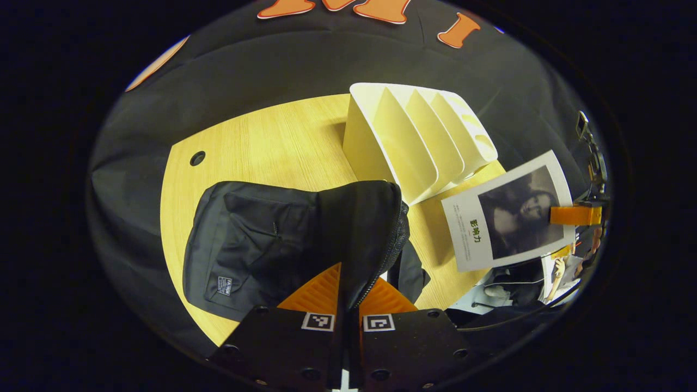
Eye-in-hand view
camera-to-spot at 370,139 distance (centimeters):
27.2
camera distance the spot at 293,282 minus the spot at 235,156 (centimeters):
-13.7
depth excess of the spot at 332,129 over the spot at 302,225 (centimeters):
16.1
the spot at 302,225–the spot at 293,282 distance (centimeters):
11.8
